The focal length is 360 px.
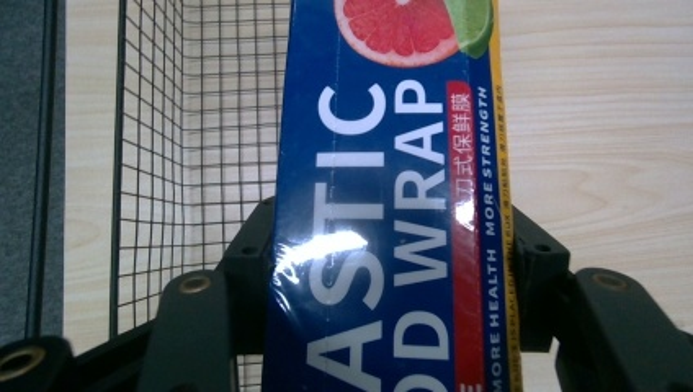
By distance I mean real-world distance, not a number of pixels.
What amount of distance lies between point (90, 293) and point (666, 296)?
0.388 metres

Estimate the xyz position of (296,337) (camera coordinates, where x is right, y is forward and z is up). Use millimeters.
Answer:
(-10, 67, -27)

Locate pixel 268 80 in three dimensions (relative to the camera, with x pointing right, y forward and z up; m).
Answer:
(-0.055, 0.251, 0.082)

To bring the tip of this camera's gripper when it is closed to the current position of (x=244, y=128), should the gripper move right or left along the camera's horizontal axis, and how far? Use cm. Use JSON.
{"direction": "left", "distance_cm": 8.0}

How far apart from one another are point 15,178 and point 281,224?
117.8 cm

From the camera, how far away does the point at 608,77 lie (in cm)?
26.1

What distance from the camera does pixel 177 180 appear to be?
0.782 feet

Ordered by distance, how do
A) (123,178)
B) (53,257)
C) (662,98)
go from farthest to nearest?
(53,257), (662,98), (123,178)

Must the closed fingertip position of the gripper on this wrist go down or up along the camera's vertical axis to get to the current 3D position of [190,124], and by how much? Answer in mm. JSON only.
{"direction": "up", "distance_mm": 57}

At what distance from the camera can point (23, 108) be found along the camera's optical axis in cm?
92.3

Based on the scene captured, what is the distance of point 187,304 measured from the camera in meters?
0.063

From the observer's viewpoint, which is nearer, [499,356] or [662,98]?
[499,356]

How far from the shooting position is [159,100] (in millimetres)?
244

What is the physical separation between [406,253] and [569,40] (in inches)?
11.01

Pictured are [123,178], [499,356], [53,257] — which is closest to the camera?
[499,356]

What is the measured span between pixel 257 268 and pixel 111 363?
3.0 centimetres

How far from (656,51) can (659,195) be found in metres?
0.109

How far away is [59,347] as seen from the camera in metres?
0.056

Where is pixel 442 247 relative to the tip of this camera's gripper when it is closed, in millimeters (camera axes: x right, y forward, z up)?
(9, -45, -2)

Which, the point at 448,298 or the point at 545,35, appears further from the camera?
the point at 545,35

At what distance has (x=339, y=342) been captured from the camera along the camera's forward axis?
0.217 ft

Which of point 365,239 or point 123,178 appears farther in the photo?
point 123,178

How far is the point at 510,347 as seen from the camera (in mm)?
65

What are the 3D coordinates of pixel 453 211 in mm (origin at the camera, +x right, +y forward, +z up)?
(21, 70, -3)

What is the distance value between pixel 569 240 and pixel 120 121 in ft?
0.931

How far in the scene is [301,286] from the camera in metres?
0.069

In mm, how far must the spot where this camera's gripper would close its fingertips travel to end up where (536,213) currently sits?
181
